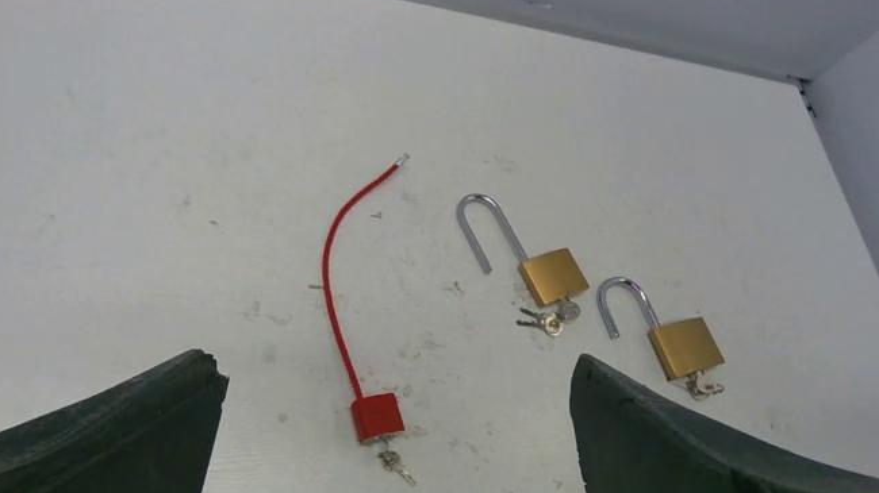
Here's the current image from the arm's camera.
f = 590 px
Query: In image terms, is the brass padlock at pixel column 551, row 273 left of the end effector?
[A] Yes [B] No
Result: B
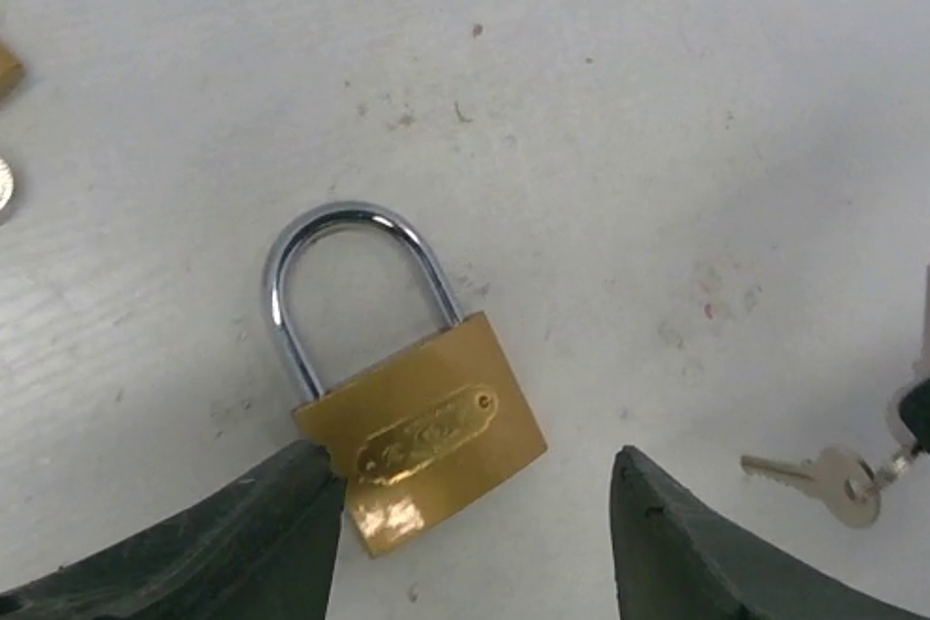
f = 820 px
Query: In image terms, is the brass padlock at pixel column 425, row 427 left of the end effector?
[A] No [B] Yes
Result: B
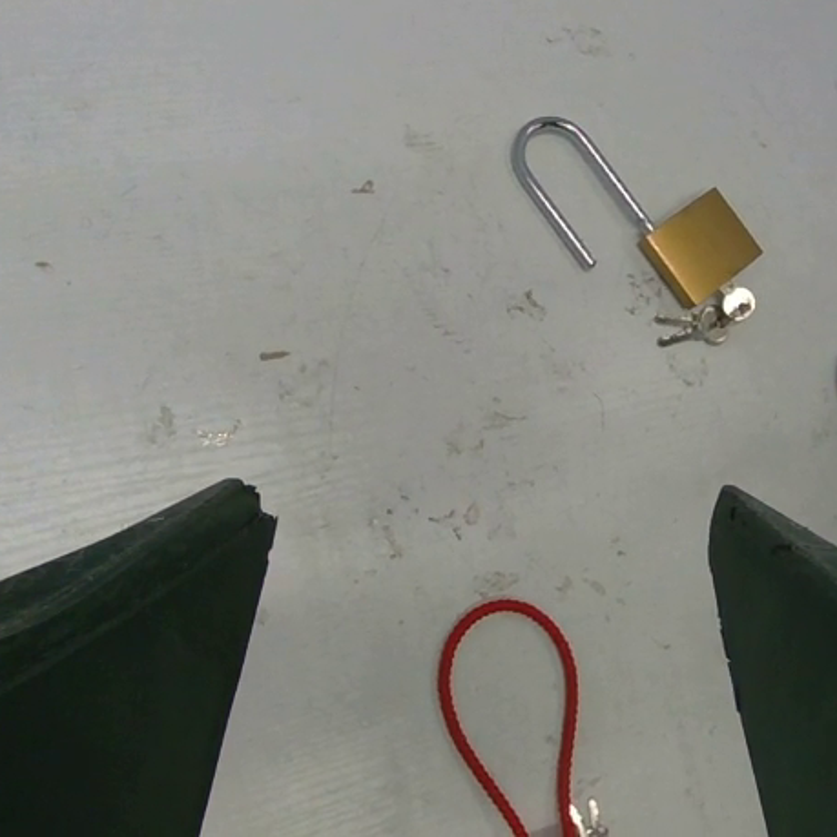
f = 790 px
Query: In image terms, is the brass long-shackled padlock at pixel column 702, row 248 left of the end effector?
[A] No [B] Yes
Result: A
